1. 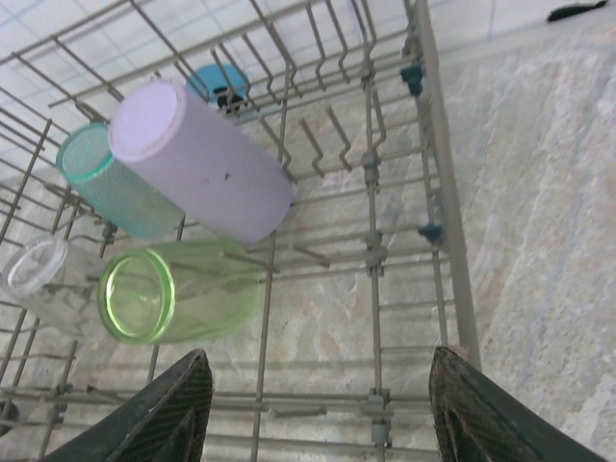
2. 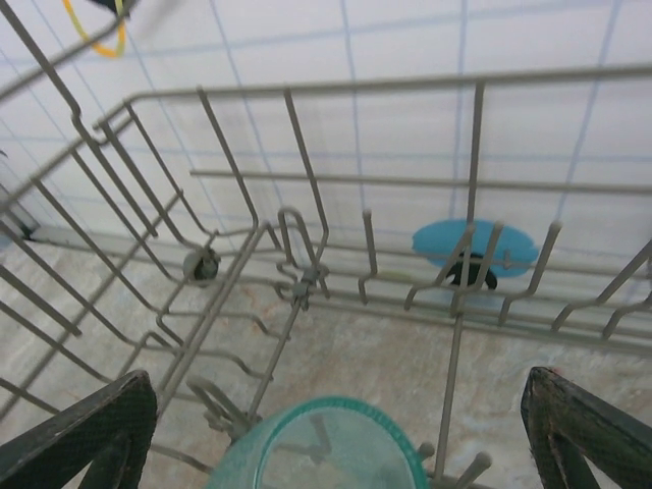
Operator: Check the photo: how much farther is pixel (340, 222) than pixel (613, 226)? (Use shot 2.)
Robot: 0.082m
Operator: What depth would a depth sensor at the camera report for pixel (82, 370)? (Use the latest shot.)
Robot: 0.328m
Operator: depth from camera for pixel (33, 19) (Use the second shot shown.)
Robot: 0.286m
